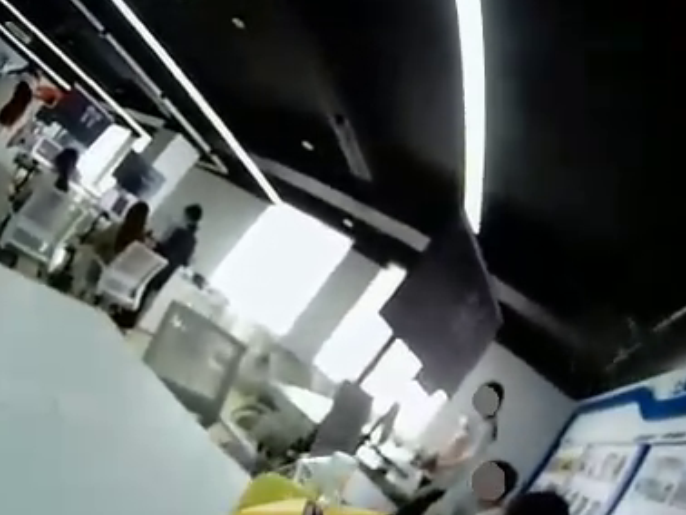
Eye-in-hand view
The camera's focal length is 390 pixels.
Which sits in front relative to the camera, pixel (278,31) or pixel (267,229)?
pixel (278,31)

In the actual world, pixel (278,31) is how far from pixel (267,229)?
11.4 feet

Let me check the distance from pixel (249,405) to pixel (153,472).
6.8 feet

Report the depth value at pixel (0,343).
1.6 feet

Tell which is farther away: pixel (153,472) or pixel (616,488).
pixel (616,488)

